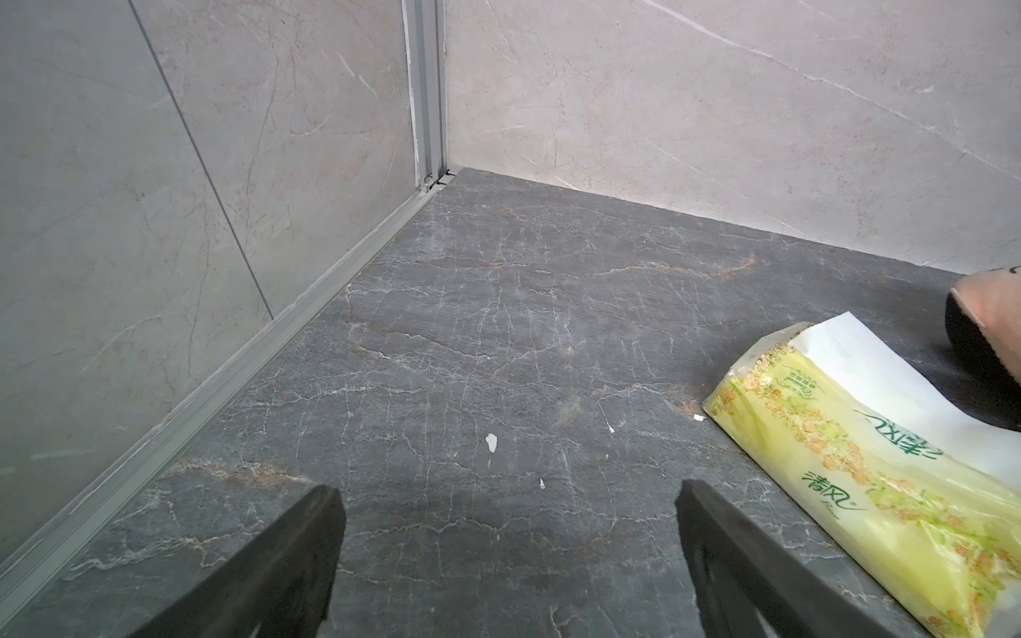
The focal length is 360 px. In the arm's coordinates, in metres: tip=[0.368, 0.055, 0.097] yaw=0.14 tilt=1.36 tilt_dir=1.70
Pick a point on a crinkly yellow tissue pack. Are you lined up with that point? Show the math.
Crinkly yellow tissue pack: at (862, 470)
Going straight down, the gripper lands at: (492, 604)
Offset right in the image ≈ 0.163 m
Offset up in the image ≈ 0.040 m
Image right, in the arm's axes = (cos(yaw), sin(yaw)) = (cos(0.14), sin(0.14)) = (0.990, 0.140)
Image up, in the arm's axes = (-sin(yaw), cos(yaw)) = (-0.140, 0.990)
Move = offset right × image right + offset up × image up = 0.163 × (0.990, 0.140) + 0.040 × (-0.140, 0.990) = (0.156, 0.062) m
Goal = tip + move = (0.368, 0.055) + (0.156, 0.062) = (0.524, 0.117) m
Distance to move = √(0.156² + 0.062²) = 0.168 m
Lined up (within 0.02 m)? 0.168 ≥ 0.02, so no
